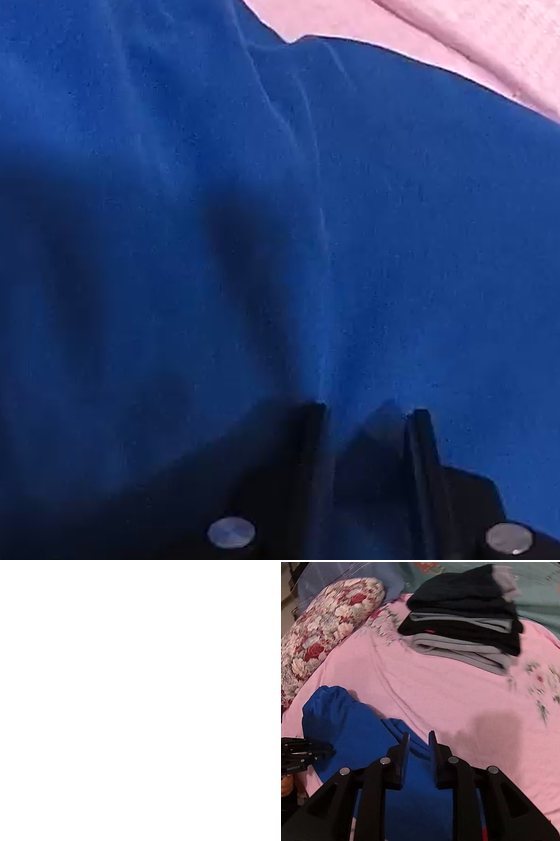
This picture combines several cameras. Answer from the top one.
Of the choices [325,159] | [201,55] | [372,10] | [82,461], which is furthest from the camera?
[372,10]

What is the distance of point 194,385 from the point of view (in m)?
0.107

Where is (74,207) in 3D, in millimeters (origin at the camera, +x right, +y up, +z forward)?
(-36, 12, 96)

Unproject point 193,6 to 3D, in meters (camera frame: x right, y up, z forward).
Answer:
(-0.022, 0.064, 0.125)

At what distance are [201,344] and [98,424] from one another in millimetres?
25

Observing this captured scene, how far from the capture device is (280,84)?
0.141 meters

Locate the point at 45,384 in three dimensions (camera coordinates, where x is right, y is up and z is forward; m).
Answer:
(-0.040, -0.017, 0.092)

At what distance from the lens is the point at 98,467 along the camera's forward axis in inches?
3.71

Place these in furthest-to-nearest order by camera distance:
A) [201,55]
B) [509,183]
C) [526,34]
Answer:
[526,34] > [509,183] > [201,55]

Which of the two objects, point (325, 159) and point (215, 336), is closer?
point (215, 336)

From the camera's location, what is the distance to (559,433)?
14.8 cm

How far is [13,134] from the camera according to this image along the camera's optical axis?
0.297 feet

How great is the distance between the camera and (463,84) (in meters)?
0.178

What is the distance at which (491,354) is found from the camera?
0.148 meters

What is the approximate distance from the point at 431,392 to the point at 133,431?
0.244ft

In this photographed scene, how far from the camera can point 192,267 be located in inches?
4.35

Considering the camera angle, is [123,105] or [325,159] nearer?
[123,105]

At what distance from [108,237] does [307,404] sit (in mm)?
52

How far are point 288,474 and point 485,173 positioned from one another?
0.116 metres

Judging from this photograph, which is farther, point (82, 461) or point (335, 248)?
point (335, 248)

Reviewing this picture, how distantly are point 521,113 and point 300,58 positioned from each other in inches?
3.29

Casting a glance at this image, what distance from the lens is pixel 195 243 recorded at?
111 millimetres

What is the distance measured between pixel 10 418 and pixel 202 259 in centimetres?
4.7
